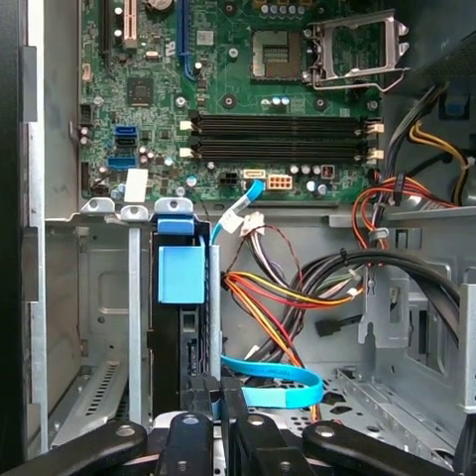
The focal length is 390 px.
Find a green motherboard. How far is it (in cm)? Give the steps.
Position in the image: (198, 66)
Opposite edges: (80, 102), (378, 102)
Apparent size = 378 - 80 = 298 px
Actual size ≈ 24.1 cm
Distance from the camera = focal length · actual size / apparent size = 390 · 24.1 / 298 = 31.5 cm
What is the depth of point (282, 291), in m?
0.26
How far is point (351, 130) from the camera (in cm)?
31.4
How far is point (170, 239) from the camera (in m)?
0.18
